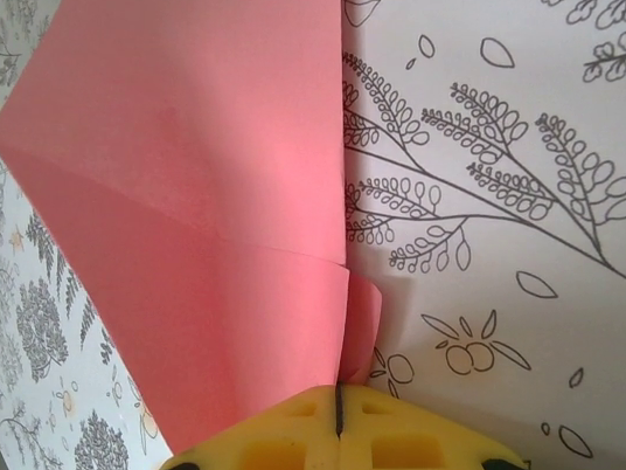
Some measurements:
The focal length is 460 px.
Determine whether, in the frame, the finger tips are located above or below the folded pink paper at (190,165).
below
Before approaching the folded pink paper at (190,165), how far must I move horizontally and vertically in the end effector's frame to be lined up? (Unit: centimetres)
left 4.0, up 3.6
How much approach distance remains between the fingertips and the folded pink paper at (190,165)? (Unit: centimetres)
5.3
